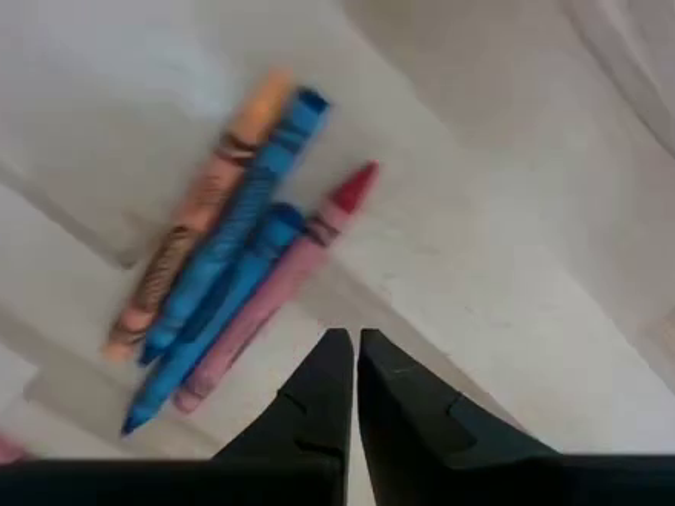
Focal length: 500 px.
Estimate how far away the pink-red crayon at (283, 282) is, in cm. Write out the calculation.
Real span ≈ 9.3 cm
Edges: (185, 411), (376, 163)
Span in the image = √((376 − 185)² + (411 − 163)²) = 313 px
Depth = focal length × real span ÷ span in the image = 500 × 9.3 ÷ 313 = 14.9 cm
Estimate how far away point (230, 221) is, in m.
0.13
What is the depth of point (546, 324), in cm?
15.5
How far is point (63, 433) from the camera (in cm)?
16.4
